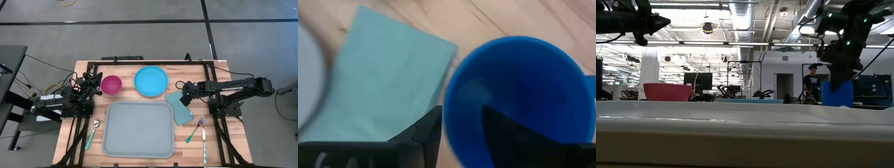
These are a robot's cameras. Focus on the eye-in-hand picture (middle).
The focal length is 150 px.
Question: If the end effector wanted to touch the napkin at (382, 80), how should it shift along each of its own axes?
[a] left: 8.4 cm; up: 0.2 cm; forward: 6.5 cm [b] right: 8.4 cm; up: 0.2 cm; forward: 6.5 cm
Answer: [a]

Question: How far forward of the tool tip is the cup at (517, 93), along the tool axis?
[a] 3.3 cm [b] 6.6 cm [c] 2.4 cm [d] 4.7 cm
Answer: [d]

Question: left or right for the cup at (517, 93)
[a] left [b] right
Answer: [b]

